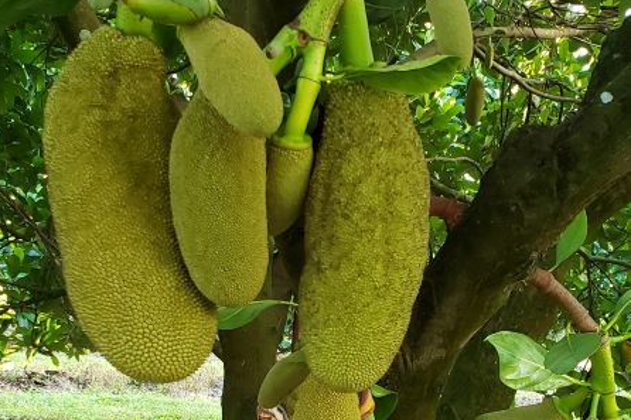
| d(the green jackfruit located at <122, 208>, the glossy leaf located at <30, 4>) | 0.3m. |
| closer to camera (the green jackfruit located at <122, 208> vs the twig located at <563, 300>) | The green jackfruit. |
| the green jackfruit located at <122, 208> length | 0.4m. |
